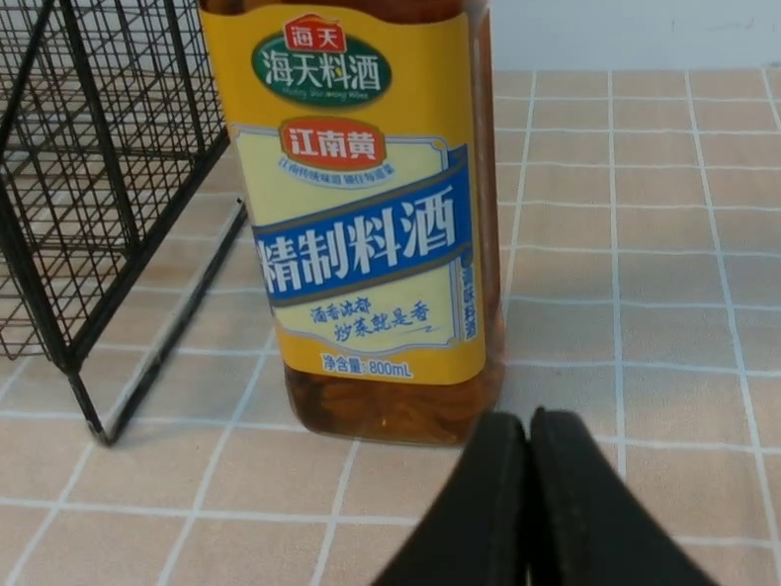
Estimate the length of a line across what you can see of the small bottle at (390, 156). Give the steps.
True size ≈ 7.6 cm
Opposite edges: (240, 162), (492, 152)
Apparent size = √((492 - 240)² + (162 - 152)²) = 252 px
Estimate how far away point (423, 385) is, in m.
0.311
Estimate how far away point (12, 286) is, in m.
0.407
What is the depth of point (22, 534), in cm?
30.3
